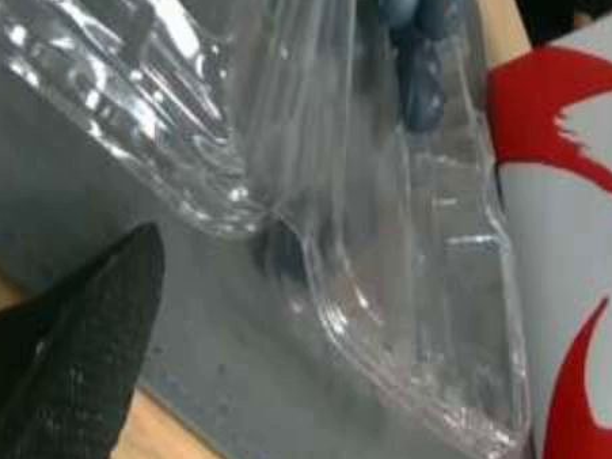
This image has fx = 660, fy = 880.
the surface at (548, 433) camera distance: 348 millimetres
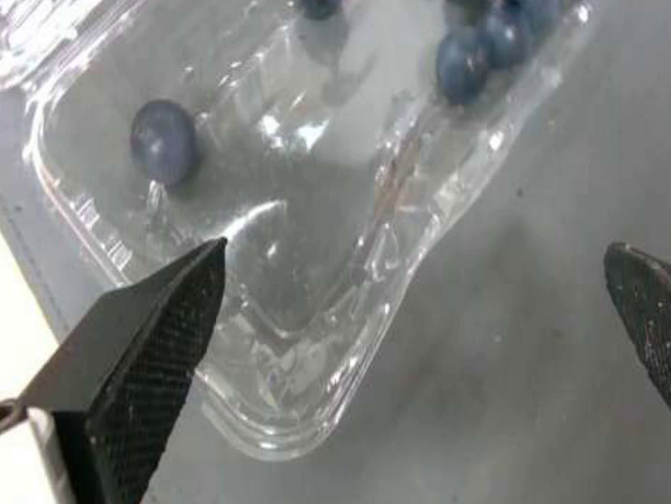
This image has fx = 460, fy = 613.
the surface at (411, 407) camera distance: 145 millimetres
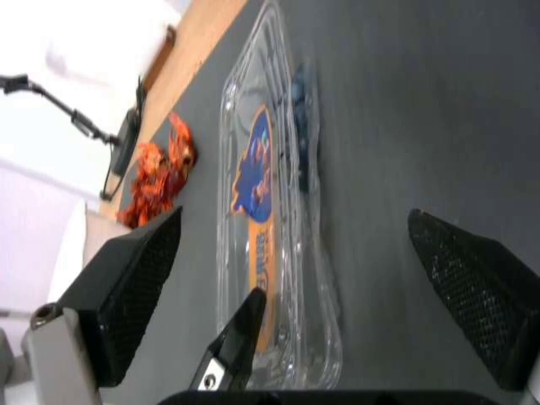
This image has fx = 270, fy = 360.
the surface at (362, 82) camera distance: 201 millimetres
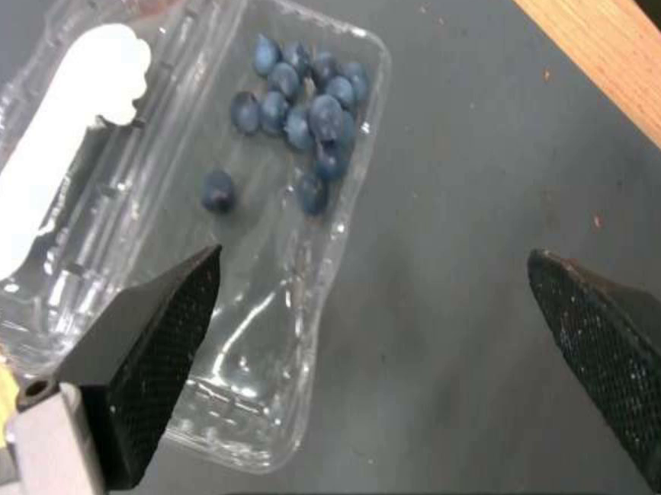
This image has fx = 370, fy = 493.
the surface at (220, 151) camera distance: 234 millimetres
